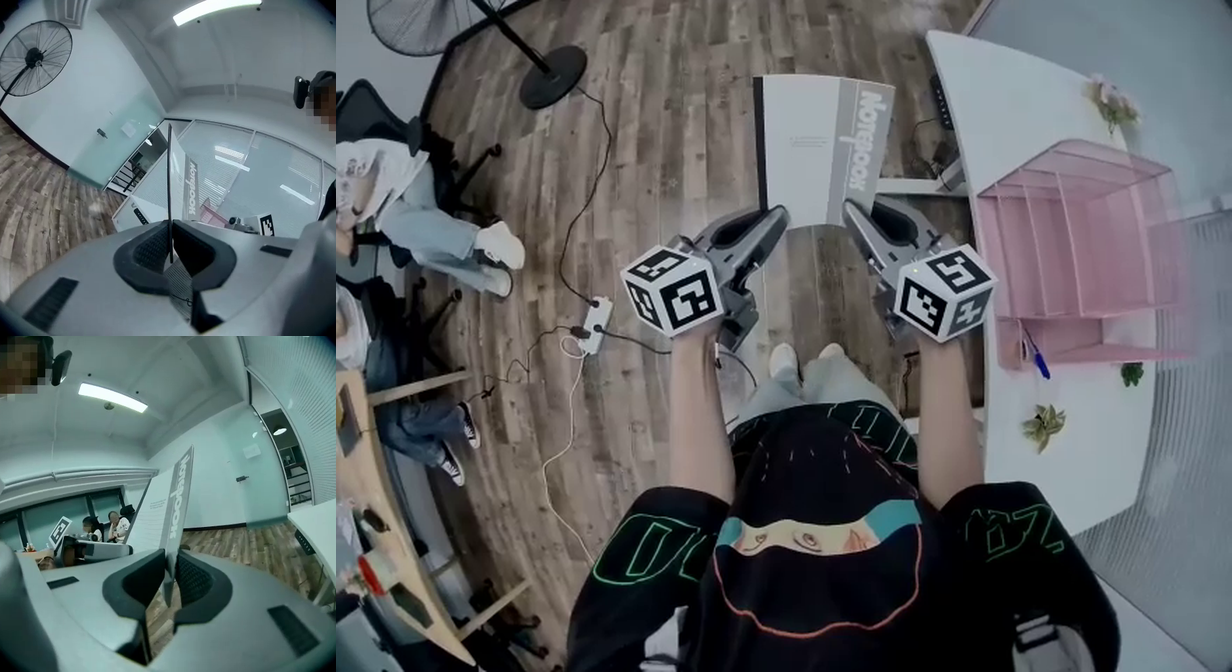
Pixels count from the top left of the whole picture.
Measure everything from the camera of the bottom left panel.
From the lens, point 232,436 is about 4.6 ft away.
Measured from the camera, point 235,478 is 5.2 ft away.
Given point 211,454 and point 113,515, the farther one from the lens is point 211,454.
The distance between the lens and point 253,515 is 4.9 ft.
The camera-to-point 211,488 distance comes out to 6.4 ft.
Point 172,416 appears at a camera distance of 6.9 ft.
